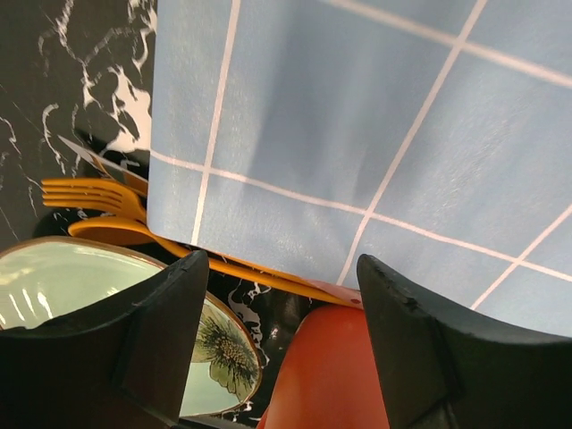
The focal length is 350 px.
Q1. How far into the scene is the spot at [44, 285], counting from the camera?
A) 10.9 centimetres
B) 23.4 centimetres
C) 50.0 centimetres
A1. B) 23.4 centimetres

Q2. Could you estimate how far the spot at [26, 324] is from the camera?
A) 97.0 centimetres
B) 50.1 centimetres
C) 25.9 centimetres
D) 187.7 centimetres
A2. C) 25.9 centimetres

Q3. Pick the nearer of the spot at [189, 357] and the spot at [333, 340].
A) the spot at [189, 357]
B) the spot at [333, 340]
A3. A) the spot at [189, 357]

Q4. How far is the spot at [189, 357] away from the spot at [249, 165]?
A) 15.7 centimetres
B) 8.9 centimetres
A4. B) 8.9 centimetres

